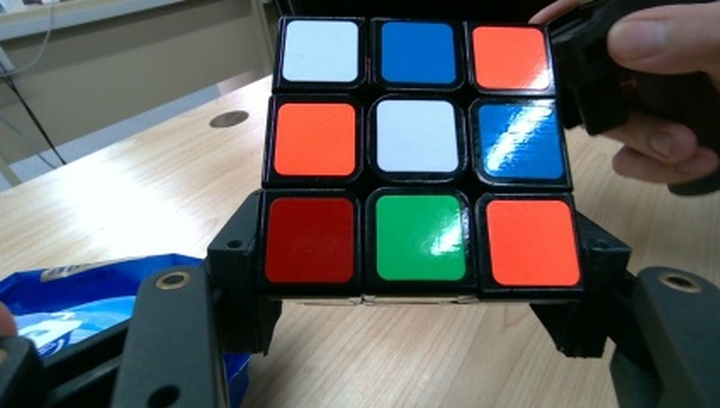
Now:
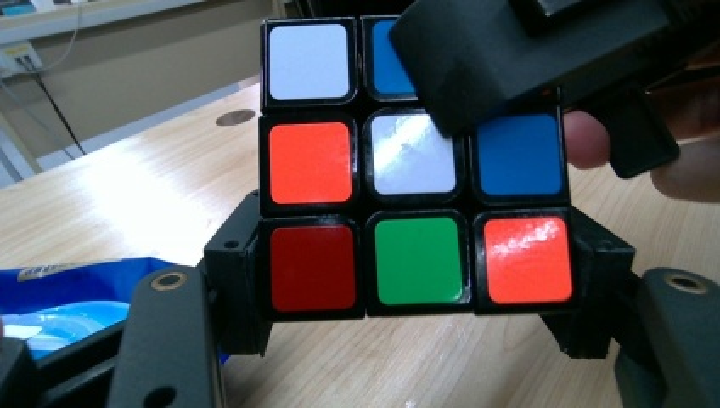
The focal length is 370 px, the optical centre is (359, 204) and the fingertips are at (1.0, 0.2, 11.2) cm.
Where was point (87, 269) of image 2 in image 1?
[112, 267]
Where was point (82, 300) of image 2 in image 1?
[110, 296]
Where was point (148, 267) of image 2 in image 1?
[173, 263]
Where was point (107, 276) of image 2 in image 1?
[134, 272]
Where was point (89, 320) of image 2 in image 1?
[120, 314]
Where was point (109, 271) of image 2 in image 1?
[135, 267]
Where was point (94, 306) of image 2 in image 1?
[123, 302]
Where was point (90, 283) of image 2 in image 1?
[117, 279]
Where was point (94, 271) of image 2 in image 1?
[119, 268]
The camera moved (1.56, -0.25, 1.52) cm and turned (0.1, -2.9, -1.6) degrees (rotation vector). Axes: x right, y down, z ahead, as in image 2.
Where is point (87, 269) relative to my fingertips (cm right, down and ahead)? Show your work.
In image 1: (112, 267)
Lens distortion: small
Corrected for the turn = (112, 267) rotated by (-0.1, 2.9, 1.6) degrees = (137, 259)
Shift in x = 137 - 87 = 50 px
Pixels from centre = 137 - 359 = -222 px
Depth = (focal length * move right - pixels from centre * move ahead) / shift = (370 * 1.56 - (-222) * 1.52) / 50 = (577.2 - (-337.44)) / 50 = 914.64 / 50 = 18.3 cm
Right of the camera ~ -13.6 cm
Down from the camera ~ 3.3 cm
From the fingertips = (right, down, depth) - fingertips = (-13.6, 3.3, 18.3) - (1.0, 0.2, 11.2) = (-14.6, 3.1, 7.1) cm
Between the fingers? no
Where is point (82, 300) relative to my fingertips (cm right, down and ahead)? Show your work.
In image 1: (110, 296)
Lens distortion: small
Corrected for the turn = (110, 296) rotated by (-0.1, 2.9, 1.6) degrees = (134, 287)
Shift in x = 134 - 82 = 52 px
Pixels from centre = 134 - 359 = -225 px
Depth = (focal length * move right - pixels from centre * move ahead) / shift = (370 * 1.56 - (-225) * 1.52) / 52 = (577.2 - (-342)) / 52 = 919.2 / 52 = 17.7 cm
Right of the camera = (x - centre x) * depth / focal length = (82 - 359) * 17.7 / 370 = -13.3 cm
Down from the camera = (y - centre y) * depth / focal length = (300 - 204) * 17.7 / 370 = 4.6 cm
From the fingertips = (right, down, depth) - fingertips = (-13.3, 4.6, 17.7) - (1.0, 0.2, 11.2) = (-14.3, 4.4, 6.5) cm
Between the fingers? no
